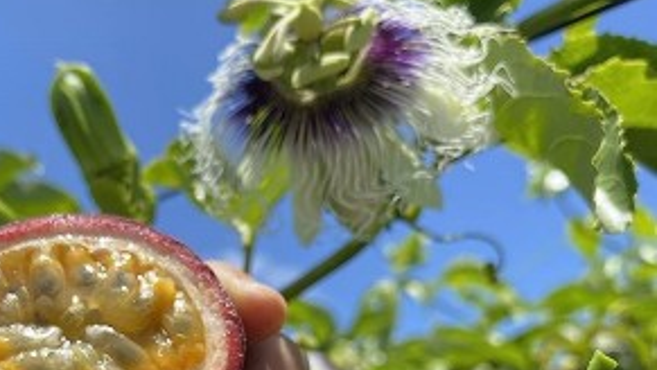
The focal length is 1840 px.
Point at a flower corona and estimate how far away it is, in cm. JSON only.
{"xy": [346, 111], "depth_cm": 37.6}
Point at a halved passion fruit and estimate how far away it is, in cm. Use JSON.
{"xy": [73, 359], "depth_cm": 34.6}
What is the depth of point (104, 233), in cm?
35.5
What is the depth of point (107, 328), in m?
0.349
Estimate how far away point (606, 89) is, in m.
0.337
